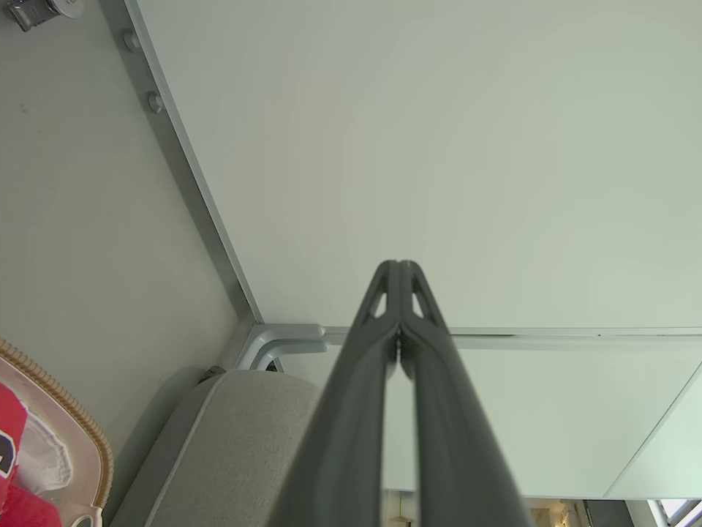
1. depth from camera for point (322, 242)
about 74.2 cm
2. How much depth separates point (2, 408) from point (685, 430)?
about 63.5 cm
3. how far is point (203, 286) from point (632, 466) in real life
about 141.9 cm
